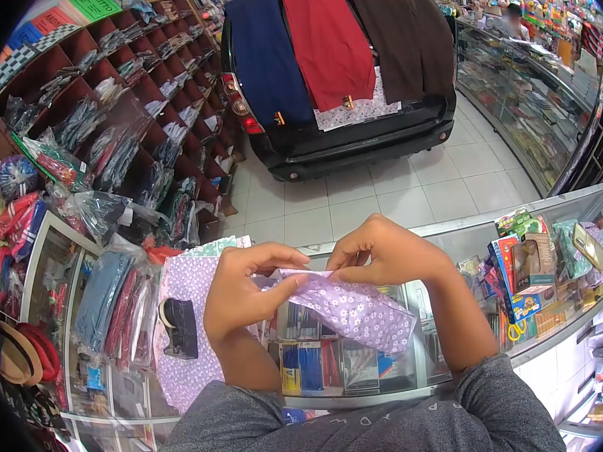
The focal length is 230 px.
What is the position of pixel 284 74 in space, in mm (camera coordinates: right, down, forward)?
(-93, -754, 970)

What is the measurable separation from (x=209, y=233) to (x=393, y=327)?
5.882 feet

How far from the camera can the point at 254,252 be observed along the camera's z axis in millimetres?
235

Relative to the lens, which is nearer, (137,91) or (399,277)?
(399,277)

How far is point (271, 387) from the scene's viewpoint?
334 millimetres

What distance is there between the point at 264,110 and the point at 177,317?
109.5 cm

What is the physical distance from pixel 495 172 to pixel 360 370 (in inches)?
80.62

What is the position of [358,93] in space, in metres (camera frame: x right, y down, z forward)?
(0.284, -0.687, 1.027)

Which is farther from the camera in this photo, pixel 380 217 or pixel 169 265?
pixel 169 265

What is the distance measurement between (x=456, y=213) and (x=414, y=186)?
0.414 m

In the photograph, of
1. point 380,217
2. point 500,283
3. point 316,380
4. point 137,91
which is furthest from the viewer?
point 137,91

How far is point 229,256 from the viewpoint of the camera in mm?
229

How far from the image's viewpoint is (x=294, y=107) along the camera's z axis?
3.683 feet

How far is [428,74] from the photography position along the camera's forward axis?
93.4 centimetres

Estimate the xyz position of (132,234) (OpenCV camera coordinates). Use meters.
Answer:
(-0.887, 0.047, 0.974)

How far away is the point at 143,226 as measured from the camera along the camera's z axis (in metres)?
1.069

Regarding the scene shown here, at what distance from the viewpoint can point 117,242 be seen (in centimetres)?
87.5

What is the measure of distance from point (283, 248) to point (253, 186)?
211.9 centimetres

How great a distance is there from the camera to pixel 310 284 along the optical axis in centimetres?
28.7

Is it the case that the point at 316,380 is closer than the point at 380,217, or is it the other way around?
the point at 380,217

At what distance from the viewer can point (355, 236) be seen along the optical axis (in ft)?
0.803

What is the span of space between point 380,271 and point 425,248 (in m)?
0.056

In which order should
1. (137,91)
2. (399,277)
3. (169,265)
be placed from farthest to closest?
(137,91) > (169,265) > (399,277)
